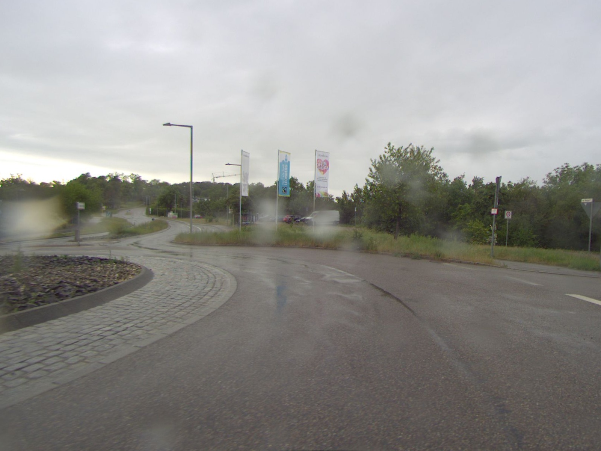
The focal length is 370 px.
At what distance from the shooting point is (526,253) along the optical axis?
15.8 metres

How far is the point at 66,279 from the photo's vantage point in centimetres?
713

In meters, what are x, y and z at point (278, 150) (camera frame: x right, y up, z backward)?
(-1.95, 6.66, -34.64)

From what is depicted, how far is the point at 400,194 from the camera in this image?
92.4 feet

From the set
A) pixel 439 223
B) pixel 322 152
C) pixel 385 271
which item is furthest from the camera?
pixel 439 223

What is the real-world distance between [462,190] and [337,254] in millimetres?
44968

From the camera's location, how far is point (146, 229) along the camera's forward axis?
144 feet

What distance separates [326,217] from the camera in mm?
62595

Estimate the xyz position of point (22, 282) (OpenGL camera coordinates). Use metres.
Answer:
(-4.87, -0.97, -6.84)

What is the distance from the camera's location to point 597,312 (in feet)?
19.3

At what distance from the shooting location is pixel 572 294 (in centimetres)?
723

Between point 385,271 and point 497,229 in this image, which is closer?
point 385,271

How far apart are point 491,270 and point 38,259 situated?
1263 centimetres

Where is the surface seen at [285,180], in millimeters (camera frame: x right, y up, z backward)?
(-1377, 4016, -35009)

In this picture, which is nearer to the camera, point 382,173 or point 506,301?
point 506,301

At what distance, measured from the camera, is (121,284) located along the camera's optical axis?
7.61m

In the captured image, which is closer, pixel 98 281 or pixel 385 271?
pixel 98 281

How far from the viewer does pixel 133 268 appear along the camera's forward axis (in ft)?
30.3

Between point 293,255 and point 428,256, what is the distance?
5.15 metres

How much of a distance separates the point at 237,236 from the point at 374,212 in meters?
26.4

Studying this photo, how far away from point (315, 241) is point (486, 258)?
907 centimetres

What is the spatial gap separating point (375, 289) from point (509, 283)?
3.33m

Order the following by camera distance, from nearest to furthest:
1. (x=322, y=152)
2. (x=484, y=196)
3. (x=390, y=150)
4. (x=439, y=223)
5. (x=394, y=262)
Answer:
(x=394, y=262) < (x=390, y=150) < (x=322, y=152) < (x=484, y=196) < (x=439, y=223)
